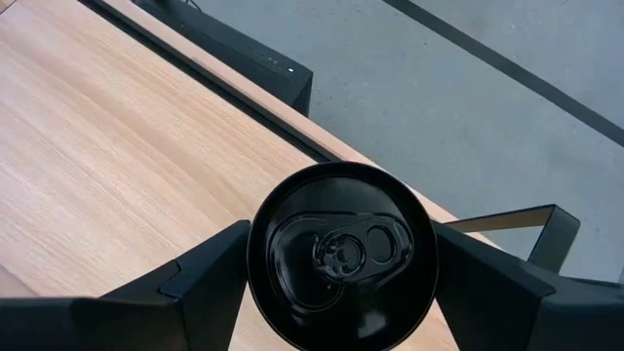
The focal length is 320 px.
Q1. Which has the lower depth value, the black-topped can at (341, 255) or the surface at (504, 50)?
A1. black-topped can at (341, 255)

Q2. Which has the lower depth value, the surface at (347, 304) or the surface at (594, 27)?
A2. surface at (347, 304)

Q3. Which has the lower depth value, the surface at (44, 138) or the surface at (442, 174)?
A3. surface at (44, 138)

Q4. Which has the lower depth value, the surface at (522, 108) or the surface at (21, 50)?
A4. surface at (21, 50)

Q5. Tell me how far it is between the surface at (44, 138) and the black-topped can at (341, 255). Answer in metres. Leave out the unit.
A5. 0.28

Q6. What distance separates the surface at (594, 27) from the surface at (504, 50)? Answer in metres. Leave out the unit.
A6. 0.46

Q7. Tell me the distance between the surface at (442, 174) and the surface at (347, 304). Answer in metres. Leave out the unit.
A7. 1.24

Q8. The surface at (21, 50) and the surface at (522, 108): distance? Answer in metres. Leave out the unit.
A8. 1.55

